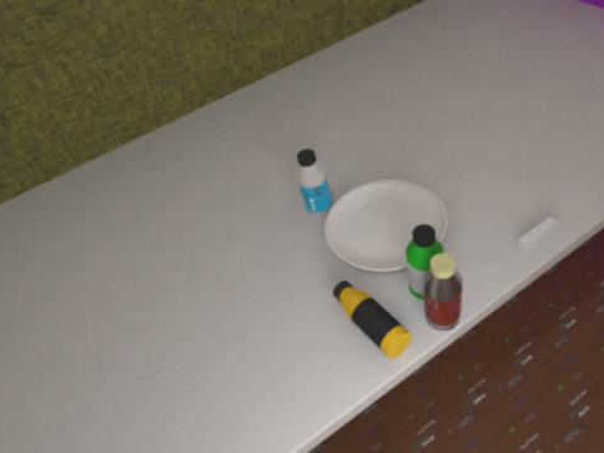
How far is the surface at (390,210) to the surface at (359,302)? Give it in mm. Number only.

222

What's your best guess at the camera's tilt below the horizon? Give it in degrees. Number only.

46

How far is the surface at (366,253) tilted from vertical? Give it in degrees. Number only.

87

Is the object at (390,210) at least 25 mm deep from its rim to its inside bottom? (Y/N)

N

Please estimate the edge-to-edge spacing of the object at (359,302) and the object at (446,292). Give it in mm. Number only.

36

